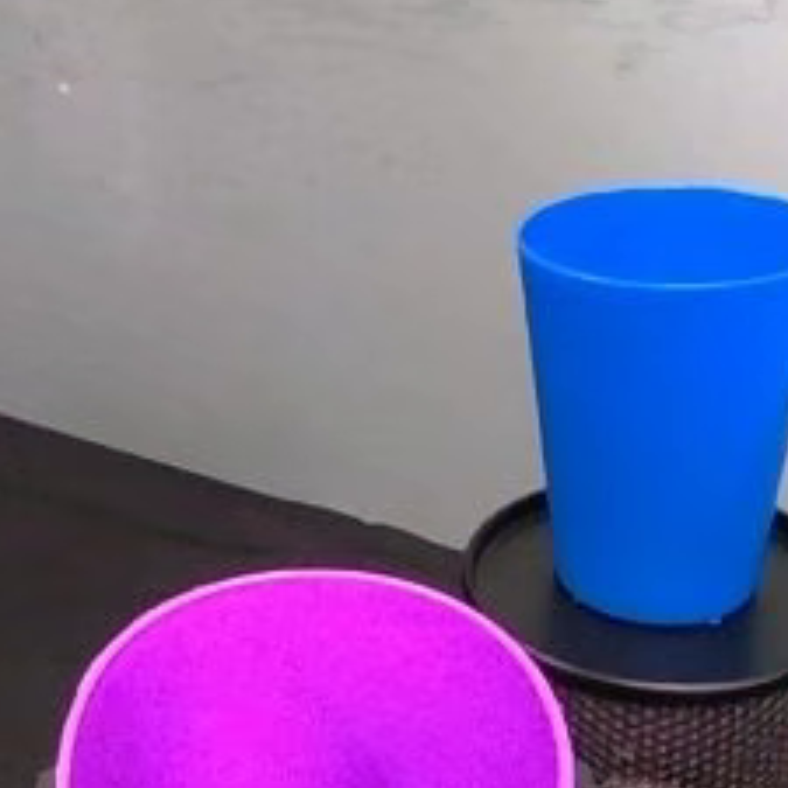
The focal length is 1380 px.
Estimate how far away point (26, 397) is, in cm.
108.3
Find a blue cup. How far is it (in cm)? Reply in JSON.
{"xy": [674, 292], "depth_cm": 25.7}
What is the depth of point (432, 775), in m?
0.165
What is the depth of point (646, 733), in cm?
27.8
